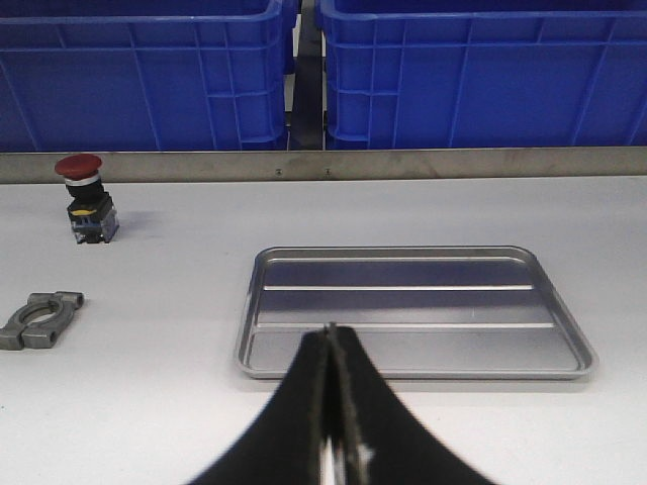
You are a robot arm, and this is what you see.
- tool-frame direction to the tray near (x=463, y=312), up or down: down
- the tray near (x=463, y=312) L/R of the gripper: right
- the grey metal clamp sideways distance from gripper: left 20.7 centimetres
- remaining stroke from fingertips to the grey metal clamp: 20.2 centimetres
